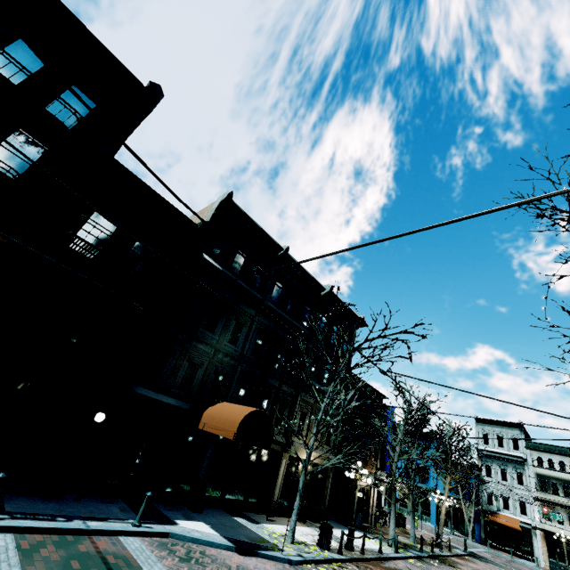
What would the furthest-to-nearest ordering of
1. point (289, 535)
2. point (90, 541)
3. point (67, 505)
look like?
point (289, 535), point (67, 505), point (90, 541)

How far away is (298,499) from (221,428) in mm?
5161

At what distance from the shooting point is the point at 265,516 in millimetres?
14883

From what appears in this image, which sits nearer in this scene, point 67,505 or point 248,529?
point 67,505

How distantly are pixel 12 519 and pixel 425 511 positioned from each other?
48136 mm

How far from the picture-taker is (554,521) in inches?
1244

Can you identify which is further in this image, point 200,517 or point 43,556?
point 200,517

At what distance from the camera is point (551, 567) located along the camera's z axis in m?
30.0

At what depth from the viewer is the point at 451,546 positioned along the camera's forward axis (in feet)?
81.1

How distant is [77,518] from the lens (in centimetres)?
801

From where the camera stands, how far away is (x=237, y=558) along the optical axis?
358 inches

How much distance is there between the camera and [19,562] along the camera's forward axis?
225 inches

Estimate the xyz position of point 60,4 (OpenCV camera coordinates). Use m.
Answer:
(-8.46, -10.58, 10.73)

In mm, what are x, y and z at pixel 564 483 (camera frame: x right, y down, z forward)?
(31932, 22663, 32594)

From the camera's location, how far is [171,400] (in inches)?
484

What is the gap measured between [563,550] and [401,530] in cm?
2121

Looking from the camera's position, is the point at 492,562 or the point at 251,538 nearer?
the point at 251,538

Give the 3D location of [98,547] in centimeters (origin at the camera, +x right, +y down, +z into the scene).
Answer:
(-471, 662, 720)

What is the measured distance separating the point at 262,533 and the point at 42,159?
55.0ft

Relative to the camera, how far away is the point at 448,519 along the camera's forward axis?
37.6 m

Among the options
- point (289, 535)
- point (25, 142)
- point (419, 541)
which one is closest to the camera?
point (25, 142)

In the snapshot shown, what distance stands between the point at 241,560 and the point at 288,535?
3.49 m

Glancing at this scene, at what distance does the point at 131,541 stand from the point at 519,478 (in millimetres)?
46113
